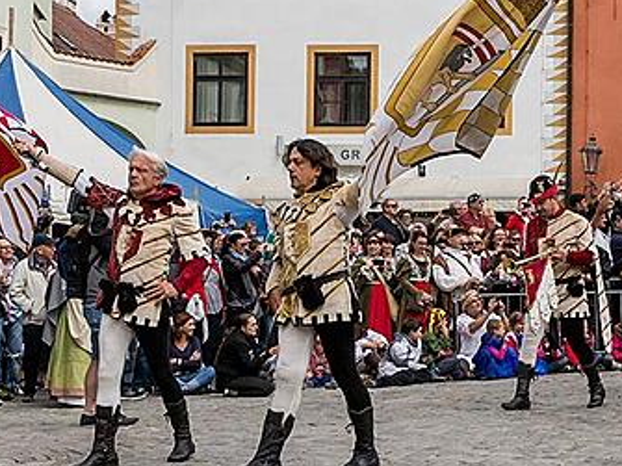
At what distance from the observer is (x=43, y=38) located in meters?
33.8

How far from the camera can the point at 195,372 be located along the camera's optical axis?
61.7 feet

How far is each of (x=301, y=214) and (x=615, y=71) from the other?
30800mm

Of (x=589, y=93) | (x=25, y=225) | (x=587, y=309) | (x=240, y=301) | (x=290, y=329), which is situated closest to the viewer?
(x=290, y=329)

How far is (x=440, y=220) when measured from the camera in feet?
74.7

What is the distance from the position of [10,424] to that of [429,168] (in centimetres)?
2599

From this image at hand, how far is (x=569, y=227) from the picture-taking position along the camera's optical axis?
15.9 metres

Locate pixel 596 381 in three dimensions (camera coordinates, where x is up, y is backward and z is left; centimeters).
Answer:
(-121, -1583, -234)

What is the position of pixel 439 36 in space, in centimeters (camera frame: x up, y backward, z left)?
(109, -1058, -71)

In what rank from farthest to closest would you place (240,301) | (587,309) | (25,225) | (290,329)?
(240,301) → (587,309) → (25,225) → (290,329)

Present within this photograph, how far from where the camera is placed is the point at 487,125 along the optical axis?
10768mm

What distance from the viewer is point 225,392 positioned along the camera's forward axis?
1805 cm

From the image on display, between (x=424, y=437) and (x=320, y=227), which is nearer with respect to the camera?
(x=320, y=227)

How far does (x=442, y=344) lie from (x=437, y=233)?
1855 millimetres

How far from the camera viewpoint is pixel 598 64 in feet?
134

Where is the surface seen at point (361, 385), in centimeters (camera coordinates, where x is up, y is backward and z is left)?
(-86, -1098, -28)

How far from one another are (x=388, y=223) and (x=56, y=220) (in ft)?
11.5

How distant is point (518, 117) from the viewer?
134 feet

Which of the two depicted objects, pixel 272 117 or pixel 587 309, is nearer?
pixel 587 309

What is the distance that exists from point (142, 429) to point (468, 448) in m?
2.66

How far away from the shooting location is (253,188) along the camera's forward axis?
1612 inches

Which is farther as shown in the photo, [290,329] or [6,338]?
[6,338]

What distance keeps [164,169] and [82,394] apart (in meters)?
5.09
